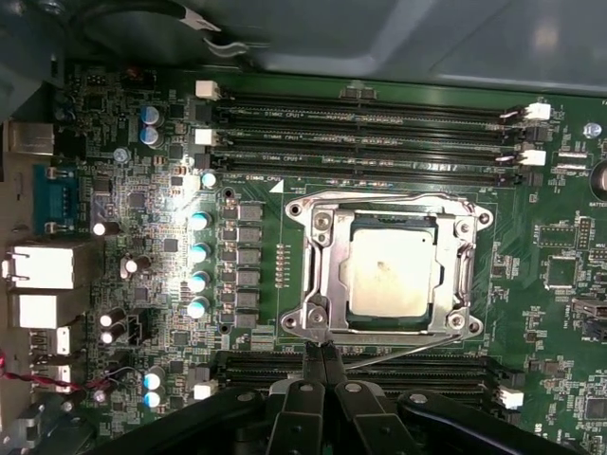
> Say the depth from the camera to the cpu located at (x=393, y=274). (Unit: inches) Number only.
7.1
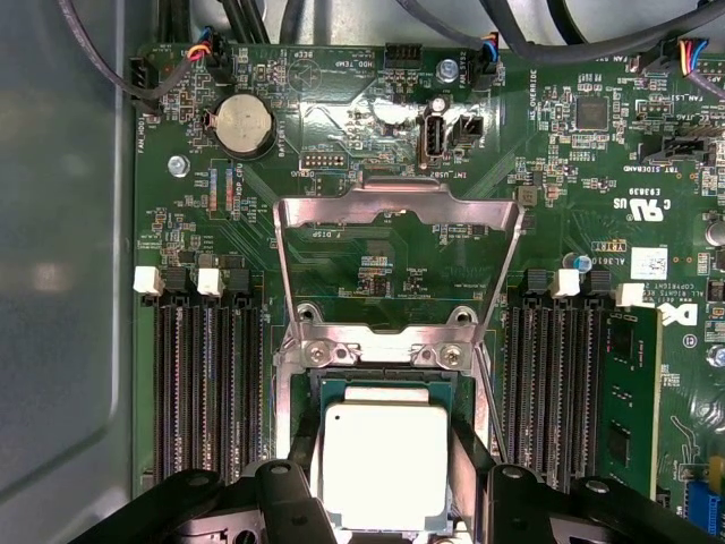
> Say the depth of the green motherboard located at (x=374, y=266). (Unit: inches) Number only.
6.4
